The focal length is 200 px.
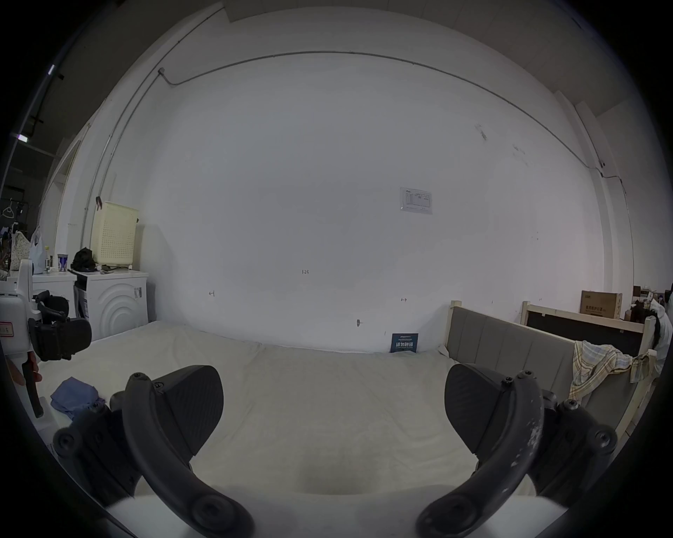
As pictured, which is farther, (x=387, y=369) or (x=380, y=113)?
(x=380, y=113)

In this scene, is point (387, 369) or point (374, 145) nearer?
point (387, 369)

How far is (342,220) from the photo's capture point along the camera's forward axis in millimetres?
1171

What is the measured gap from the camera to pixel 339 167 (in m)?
1.173

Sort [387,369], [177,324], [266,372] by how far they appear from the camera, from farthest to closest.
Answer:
[177,324], [387,369], [266,372]

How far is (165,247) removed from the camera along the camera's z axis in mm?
1169

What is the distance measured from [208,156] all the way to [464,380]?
1.790m

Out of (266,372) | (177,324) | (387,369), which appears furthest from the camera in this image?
(177,324)

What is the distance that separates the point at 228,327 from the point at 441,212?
5.252 feet

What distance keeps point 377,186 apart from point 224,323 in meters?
1.338

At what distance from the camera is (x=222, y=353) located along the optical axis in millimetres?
844

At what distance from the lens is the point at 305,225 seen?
117.0 centimetres

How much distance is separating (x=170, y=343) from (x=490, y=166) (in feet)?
8.342

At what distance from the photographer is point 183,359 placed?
26.59 inches

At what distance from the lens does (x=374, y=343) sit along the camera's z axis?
116.0 cm

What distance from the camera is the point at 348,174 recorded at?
3.848ft

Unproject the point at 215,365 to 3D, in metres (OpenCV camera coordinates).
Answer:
(-0.540, 0.427, 0.710)

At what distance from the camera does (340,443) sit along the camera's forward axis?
0.406 meters

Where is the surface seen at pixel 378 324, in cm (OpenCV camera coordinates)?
(25.5, 33.6, 116.4)

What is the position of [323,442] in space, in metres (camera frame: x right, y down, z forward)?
(-0.038, 0.472, 0.409)

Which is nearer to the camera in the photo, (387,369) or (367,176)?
(387,369)

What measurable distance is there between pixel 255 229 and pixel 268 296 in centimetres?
42.4

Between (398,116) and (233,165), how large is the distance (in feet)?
4.194
